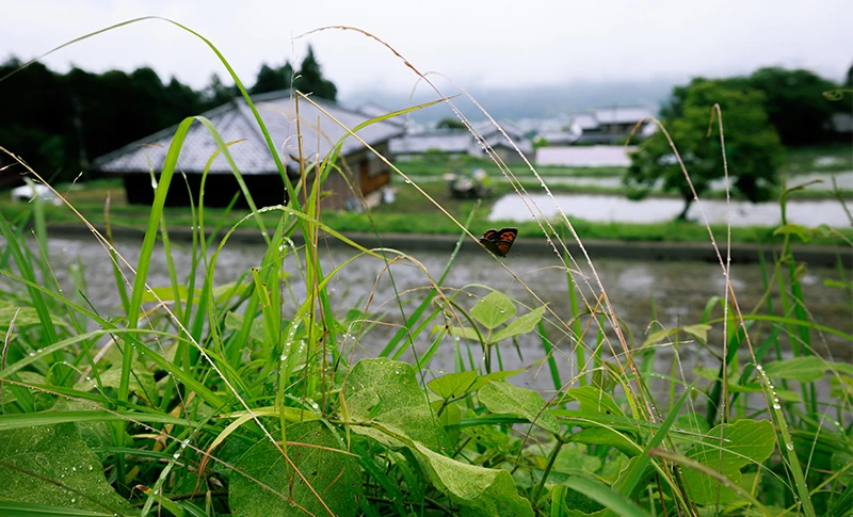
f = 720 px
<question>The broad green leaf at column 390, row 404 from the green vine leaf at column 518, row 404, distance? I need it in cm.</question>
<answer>About 9.7 centimeters.</answer>
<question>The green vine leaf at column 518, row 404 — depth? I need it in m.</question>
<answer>About 0.546 meters.</answer>
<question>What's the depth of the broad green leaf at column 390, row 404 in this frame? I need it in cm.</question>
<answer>About 54.5 centimeters.</answer>
